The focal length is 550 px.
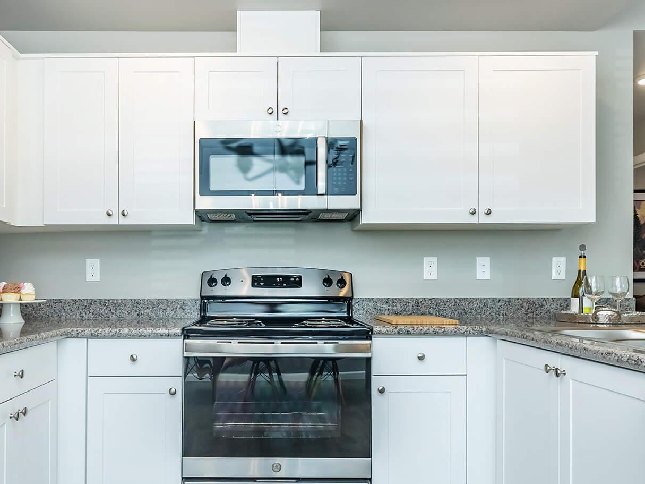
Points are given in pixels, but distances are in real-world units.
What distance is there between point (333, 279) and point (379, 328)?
48 cm

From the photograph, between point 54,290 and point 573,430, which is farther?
point 54,290

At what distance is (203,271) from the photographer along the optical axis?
2.73 m

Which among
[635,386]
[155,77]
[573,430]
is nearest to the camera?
[635,386]

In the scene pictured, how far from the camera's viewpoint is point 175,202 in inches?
97.1

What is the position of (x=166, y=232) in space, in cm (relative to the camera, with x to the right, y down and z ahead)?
(-81, -4, 275)

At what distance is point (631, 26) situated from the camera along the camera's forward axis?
3.12m

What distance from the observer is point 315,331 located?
2150 millimetres

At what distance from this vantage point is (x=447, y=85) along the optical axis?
2.64 meters

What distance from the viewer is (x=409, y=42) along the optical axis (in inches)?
119

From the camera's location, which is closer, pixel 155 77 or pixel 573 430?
pixel 573 430

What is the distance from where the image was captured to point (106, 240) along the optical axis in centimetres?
271

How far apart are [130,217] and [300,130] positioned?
85 cm

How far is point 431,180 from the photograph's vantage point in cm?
261

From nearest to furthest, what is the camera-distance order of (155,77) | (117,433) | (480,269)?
(117,433) < (155,77) < (480,269)

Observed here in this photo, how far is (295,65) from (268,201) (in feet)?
2.03

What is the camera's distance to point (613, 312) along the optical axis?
2.48 metres

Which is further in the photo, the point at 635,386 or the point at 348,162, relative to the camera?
the point at 348,162

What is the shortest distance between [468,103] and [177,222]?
4.58ft

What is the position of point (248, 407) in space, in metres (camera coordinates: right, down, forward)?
(-0.29, 0.65, 2.07)

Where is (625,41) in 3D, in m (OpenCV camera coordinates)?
(1.46, -0.96, 3.11)

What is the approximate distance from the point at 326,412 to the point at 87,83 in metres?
1.77

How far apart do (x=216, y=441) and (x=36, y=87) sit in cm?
174
